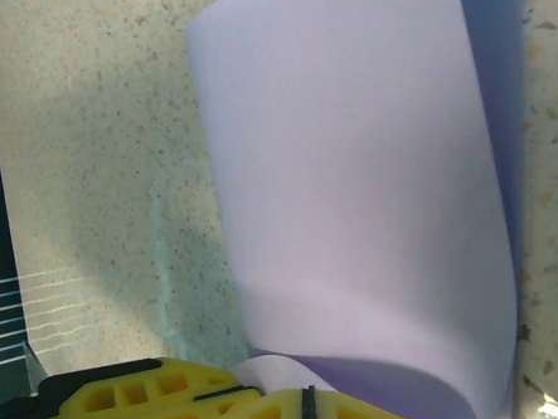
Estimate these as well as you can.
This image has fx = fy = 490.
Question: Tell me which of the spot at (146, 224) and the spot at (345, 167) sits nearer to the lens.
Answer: spot at (345, 167)

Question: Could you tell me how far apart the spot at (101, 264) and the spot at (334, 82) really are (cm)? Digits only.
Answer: 24.4

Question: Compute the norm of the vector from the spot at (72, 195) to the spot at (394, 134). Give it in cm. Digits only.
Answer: 29.3

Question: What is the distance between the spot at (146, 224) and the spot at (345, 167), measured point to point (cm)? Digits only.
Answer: 14.7

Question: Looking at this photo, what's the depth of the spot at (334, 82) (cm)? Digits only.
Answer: 11.5

